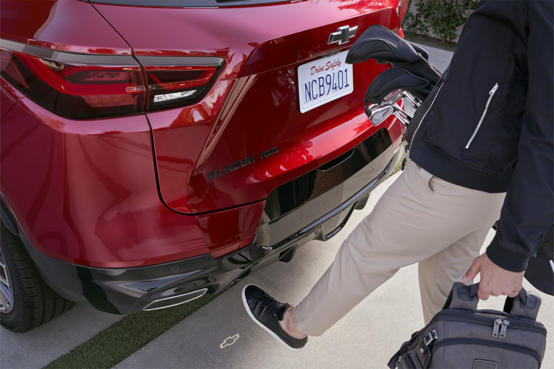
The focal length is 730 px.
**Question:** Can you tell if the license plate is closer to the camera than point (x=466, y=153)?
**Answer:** No.

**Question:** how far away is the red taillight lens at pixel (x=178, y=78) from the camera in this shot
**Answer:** 1.92 metres.

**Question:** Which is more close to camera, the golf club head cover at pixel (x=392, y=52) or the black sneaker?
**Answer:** The golf club head cover.

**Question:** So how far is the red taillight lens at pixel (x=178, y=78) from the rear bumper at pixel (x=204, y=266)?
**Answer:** 0.54 metres.

